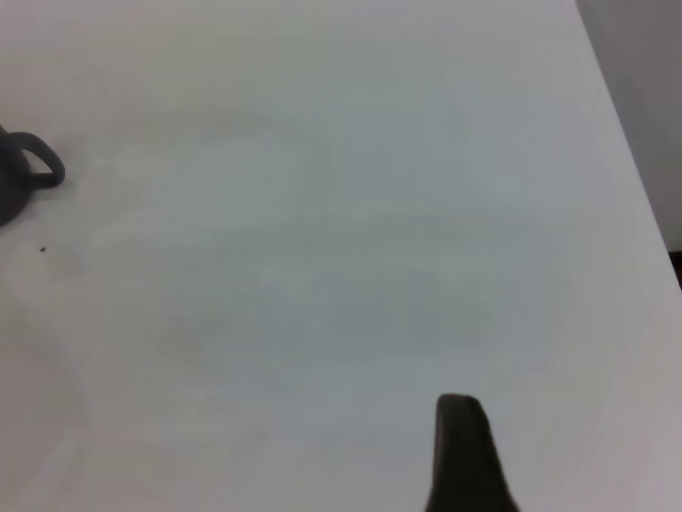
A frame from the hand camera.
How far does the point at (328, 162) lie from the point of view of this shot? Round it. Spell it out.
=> fifty-nine centimetres
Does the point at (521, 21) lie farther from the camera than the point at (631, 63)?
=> no
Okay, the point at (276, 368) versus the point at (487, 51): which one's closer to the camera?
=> the point at (276, 368)
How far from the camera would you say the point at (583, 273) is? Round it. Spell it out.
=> fifty-three centimetres
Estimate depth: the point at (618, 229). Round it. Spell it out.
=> fifty-five centimetres
